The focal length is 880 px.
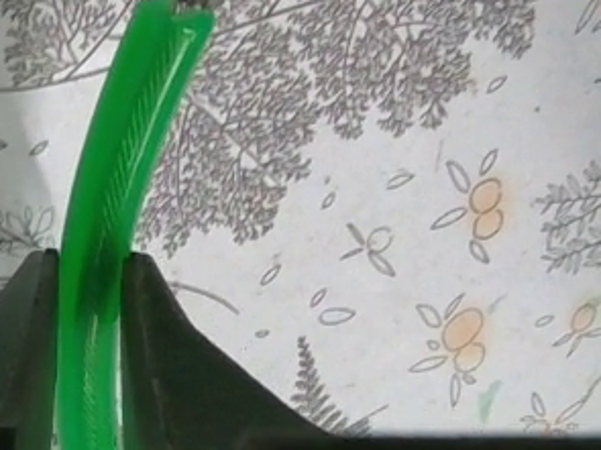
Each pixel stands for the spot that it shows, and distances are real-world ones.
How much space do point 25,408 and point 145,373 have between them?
0.014 metres

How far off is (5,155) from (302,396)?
10.0 centimetres

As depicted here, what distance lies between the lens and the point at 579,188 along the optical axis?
0.814 feet

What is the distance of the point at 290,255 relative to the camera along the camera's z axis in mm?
206

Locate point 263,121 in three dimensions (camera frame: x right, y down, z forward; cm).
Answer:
(-0.9, -2.2, 18.9)

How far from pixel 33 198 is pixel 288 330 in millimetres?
74

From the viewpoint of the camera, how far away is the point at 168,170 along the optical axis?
0.593ft

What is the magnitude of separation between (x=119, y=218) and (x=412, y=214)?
10.2cm

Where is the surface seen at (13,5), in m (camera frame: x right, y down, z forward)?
(-0.052, -0.040, 0.151)

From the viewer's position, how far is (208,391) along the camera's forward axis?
0.291ft

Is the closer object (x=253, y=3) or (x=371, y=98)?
(x=253, y=3)

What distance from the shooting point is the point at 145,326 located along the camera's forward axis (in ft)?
0.350

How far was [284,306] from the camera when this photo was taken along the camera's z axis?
8.28 inches

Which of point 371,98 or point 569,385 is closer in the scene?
point 371,98

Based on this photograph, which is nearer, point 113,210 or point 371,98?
point 113,210

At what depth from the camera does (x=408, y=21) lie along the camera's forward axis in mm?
200

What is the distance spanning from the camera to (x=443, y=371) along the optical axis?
246 millimetres

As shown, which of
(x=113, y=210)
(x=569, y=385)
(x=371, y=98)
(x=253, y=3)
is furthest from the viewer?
(x=569, y=385)

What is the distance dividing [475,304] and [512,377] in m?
0.031

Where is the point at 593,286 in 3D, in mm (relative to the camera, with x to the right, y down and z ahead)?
(78, 16, 266)

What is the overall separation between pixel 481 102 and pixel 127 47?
0.379 ft

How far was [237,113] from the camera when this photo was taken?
0.185 meters

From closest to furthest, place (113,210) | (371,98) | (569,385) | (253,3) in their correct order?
1. (113,210)
2. (253,3)
3. (371,98)
4. (569,385)
